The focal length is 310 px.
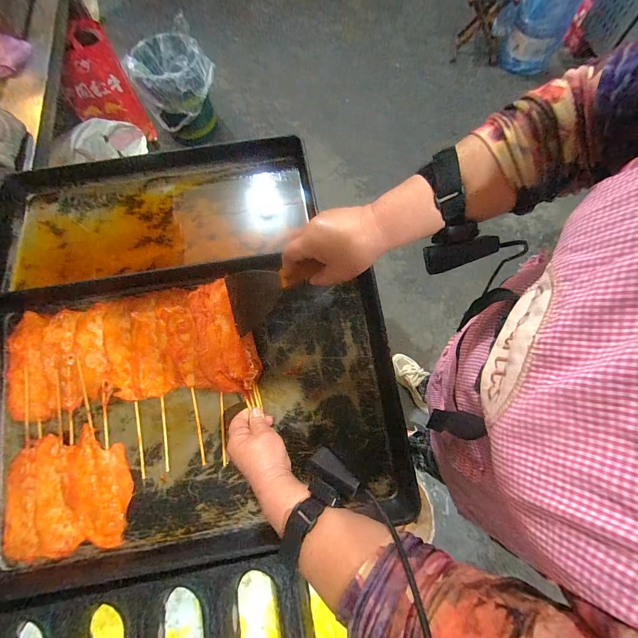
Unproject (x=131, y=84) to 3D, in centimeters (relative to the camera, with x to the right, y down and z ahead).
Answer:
(-79.7, -99.7, 131.1)

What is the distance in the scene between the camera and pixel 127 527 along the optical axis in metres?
0.440

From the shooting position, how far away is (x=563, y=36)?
72.08 inches

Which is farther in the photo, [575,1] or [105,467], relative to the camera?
[575,1]

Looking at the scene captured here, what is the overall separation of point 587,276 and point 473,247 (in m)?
0.126

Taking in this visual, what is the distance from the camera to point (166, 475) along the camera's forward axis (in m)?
0.457

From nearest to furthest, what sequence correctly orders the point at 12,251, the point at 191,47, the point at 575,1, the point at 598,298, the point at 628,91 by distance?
the point at 598,298
the point at 628,91
the point at 12,251
the point at 191,47
the point at 575,1

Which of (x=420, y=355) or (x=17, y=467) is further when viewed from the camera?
(x=420, y=355)

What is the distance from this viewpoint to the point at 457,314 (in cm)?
129.7

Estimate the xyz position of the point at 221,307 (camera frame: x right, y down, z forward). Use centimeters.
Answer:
(-13.9, -1.7, 44.2)

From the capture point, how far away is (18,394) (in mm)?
471

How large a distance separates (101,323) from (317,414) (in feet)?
1.206

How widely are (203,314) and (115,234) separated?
0.351m

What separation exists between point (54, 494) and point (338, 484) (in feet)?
1.400

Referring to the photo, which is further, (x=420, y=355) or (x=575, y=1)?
(x=575, y=1)

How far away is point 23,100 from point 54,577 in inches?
43.70

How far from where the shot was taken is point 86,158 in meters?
1.169

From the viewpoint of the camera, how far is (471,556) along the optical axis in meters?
1.010

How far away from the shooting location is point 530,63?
186.2 centimetres

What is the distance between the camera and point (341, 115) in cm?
178.4

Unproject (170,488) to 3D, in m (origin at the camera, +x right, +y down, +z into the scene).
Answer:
(-0.218, 0.250, 0.454)

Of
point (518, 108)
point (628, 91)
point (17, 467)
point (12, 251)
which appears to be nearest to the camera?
point (628, 91)

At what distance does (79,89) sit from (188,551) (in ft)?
5.107
